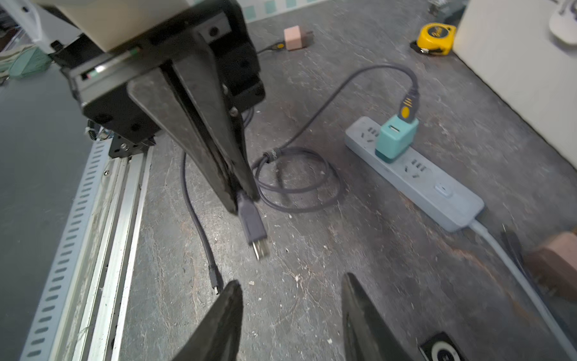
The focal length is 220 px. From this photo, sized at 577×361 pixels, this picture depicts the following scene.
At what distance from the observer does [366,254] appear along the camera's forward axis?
25.8 centimetres

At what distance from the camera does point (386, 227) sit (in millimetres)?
268

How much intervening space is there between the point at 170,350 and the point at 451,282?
1.029ft

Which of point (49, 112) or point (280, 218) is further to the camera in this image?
point (49, 112)

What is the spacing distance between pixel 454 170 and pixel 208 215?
34.2 cm

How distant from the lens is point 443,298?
9.00 inches

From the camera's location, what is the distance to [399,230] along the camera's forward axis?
264mm

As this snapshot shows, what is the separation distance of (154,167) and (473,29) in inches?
21.77

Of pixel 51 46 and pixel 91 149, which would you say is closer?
pixel 51 46

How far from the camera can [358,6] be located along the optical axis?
507 millimetres

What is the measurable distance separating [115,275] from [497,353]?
43.7 cm

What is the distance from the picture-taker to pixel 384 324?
69mm

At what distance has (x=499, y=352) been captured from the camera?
204 mm

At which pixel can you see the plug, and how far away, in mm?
(253, 221), 104 mm

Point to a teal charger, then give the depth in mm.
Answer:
(395, 137), 239 mm

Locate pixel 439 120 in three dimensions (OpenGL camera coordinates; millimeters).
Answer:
(230, 86, -327)

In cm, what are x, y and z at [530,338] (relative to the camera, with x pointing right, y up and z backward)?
(22.6, -13.7, -20.5)

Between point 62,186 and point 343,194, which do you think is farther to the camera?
point 62,186

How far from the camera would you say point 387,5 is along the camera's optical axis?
0.49m
